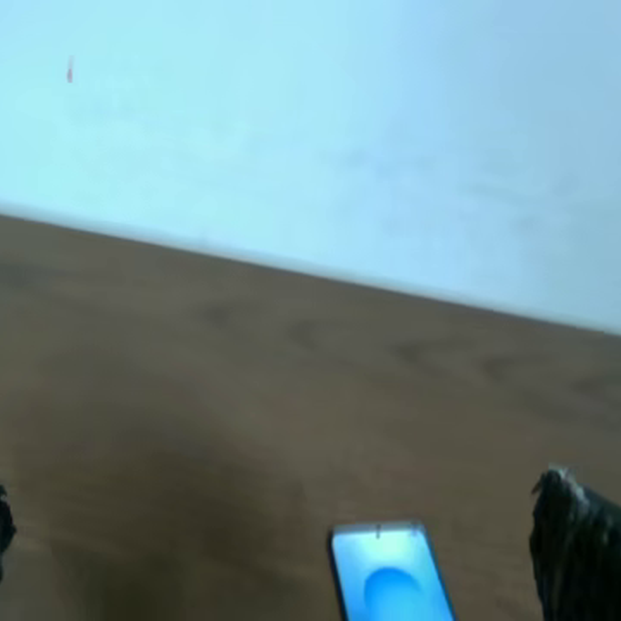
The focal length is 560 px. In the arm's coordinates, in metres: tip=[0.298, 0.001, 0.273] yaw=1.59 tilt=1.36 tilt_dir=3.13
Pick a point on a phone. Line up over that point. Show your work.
Phone: at (382, 558)
Going straight down, the gripper lands: below the picture
Gap right in the picture ≈ 0.124 m
Gap up in the picture ≈ 0.144 m
Picture right, in the arm's axes = (cos(yaw), sin(yaw)) = (cos(1.59), sin(1.59)) = (-0.019, 1.000)
Picture up, in the arm's axes = (-sin(yaw), cos(yaw)) = (-1.000, -0.019)
Move = gap right × picture right + gap up × picture up = 0.124 × (-0.019, 1.000) + 0.144 × (-1.000, -0.019) = (-0.146, 0.121) m
Target = tip + move = (0.298, 0.001) + (-0.146, 0.121) = (0.152, 0.122) m
Length of the move = √((-0.146)² + 0.121²) = 0.190 m
Lined up already (within 0.02 m)? 0.190 ≥ 0.02, so no
